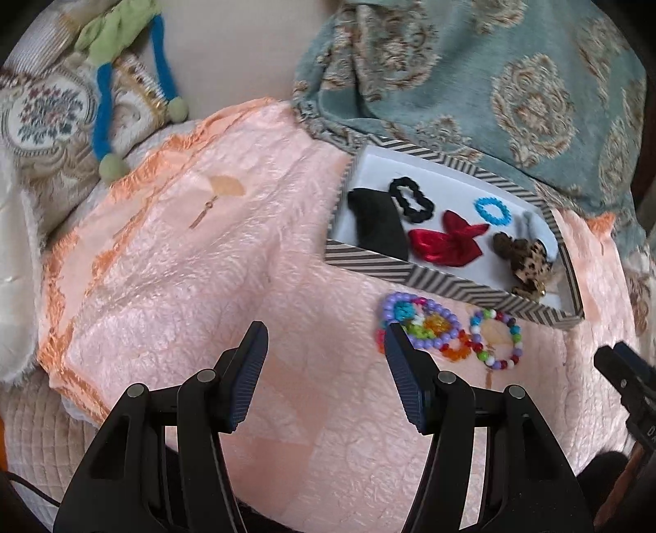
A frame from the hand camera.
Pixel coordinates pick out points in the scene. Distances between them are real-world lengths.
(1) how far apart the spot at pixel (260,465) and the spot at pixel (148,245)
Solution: Estimated: 26.1 cm.
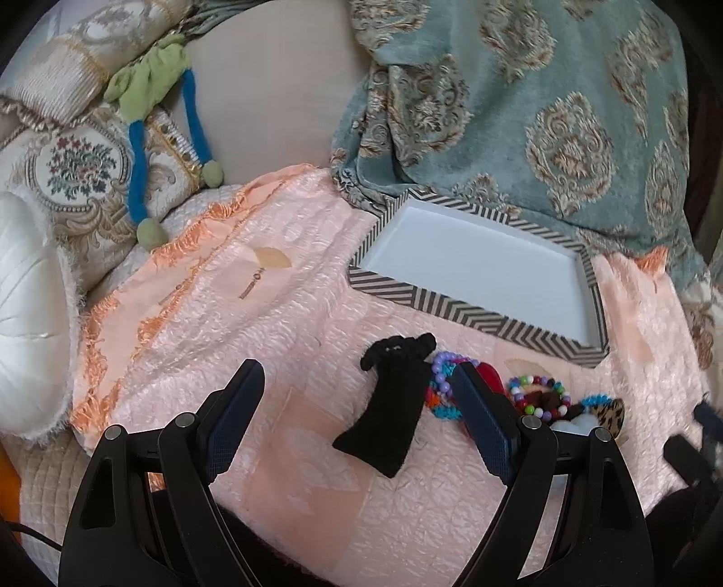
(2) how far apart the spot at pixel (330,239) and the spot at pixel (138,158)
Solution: Estimated: 49.2 cm.
